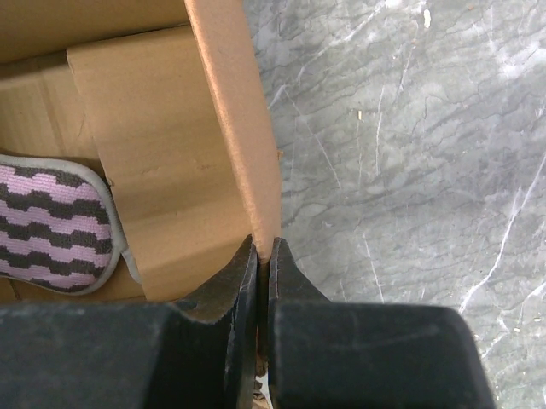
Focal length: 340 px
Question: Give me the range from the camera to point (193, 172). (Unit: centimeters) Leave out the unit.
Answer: 19.0

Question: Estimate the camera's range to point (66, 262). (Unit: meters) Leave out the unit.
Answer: 0.201

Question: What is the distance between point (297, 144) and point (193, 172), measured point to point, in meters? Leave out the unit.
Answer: 0.063

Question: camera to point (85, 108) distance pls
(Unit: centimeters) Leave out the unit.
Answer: 17.9

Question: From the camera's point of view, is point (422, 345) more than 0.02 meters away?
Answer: yes

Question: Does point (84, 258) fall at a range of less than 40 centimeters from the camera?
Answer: yes

